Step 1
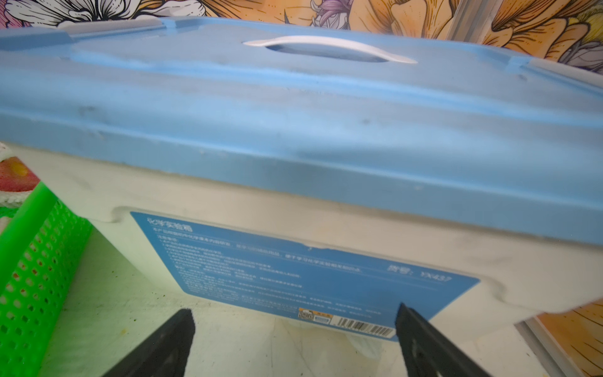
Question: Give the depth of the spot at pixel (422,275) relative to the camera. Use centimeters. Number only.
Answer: 9.4

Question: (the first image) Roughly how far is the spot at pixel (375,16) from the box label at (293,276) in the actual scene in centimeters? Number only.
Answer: 39.5

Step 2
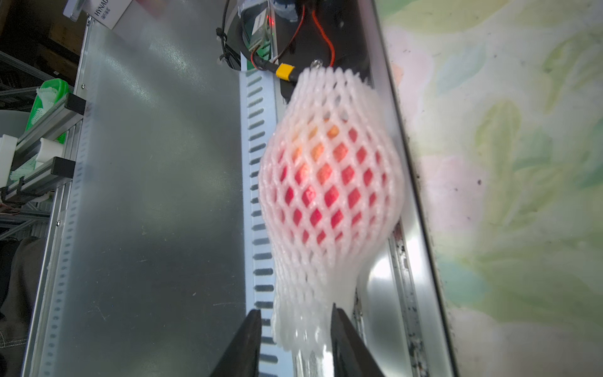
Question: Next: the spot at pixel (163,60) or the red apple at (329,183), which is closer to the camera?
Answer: red apple at (329,183)

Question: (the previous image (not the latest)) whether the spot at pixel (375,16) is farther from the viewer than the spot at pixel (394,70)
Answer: Yes

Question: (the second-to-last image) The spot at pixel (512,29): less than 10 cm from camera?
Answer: No

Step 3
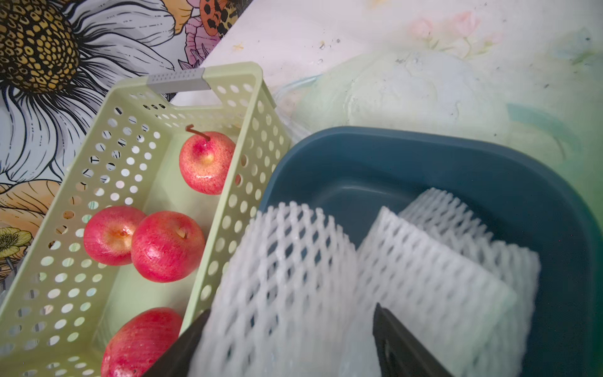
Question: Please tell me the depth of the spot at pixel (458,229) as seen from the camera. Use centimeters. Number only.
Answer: 13.1

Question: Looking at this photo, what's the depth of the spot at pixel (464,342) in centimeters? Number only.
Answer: 8.6

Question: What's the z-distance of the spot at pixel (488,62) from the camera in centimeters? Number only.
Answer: 18.9

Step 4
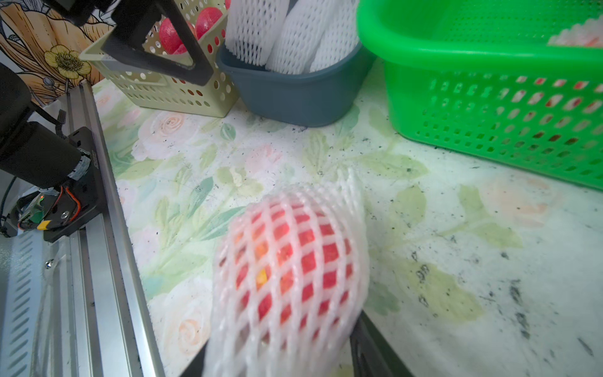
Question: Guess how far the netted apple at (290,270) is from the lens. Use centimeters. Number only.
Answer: 7.1

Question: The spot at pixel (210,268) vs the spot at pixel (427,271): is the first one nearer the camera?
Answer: No

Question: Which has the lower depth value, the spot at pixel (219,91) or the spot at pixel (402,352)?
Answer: spot at pixel (402,352)

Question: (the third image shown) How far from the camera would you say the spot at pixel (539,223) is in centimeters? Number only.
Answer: 10.2

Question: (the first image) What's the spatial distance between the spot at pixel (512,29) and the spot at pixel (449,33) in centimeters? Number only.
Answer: 8.3

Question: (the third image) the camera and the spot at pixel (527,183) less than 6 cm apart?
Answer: No

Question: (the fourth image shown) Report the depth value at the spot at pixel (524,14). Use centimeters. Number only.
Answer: 24.2

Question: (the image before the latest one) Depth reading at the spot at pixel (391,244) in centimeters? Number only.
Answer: 11.3

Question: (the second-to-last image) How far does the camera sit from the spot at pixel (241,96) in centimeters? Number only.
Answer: 19.2

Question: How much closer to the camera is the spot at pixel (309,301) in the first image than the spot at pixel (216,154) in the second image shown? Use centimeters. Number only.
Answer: 6.3

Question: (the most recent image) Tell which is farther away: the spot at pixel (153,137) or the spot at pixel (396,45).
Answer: spot at pixel (153,137)

